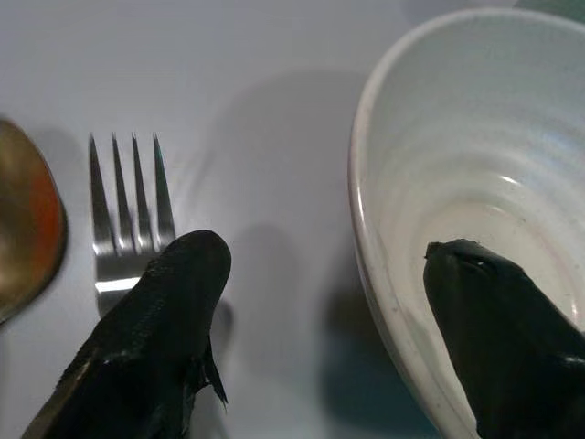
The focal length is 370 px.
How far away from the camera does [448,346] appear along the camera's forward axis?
3.33 inches

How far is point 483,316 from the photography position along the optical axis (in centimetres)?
7.3

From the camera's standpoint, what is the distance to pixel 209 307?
0.08m

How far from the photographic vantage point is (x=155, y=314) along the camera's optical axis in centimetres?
6.4

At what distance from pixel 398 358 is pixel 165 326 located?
0.180ft

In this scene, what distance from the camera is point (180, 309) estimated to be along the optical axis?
0.07 meters

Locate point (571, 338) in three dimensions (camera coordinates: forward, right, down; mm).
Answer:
(60, 46, 20)

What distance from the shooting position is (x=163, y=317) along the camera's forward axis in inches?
2.55

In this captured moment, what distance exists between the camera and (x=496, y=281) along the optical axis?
74 mm

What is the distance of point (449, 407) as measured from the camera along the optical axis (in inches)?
3.26

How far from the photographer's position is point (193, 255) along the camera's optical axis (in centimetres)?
8.4

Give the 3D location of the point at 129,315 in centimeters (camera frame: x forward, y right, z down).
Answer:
(6.3, -2.8, 1.6)

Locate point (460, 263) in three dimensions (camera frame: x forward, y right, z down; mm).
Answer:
(83, 38, 10)
